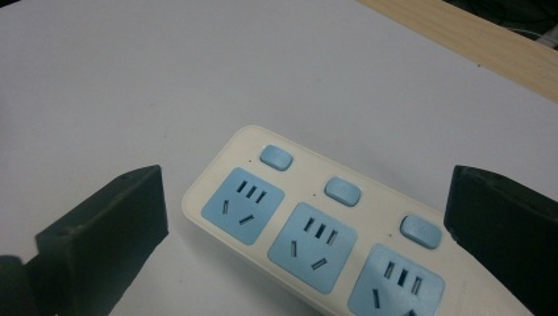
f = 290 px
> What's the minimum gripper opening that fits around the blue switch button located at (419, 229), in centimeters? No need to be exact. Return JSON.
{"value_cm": 1}
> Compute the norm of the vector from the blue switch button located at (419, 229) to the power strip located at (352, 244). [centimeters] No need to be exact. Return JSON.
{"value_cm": 3}
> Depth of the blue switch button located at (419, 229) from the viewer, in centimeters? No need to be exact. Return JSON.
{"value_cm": 14}
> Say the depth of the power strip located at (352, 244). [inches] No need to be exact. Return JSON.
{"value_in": 5}
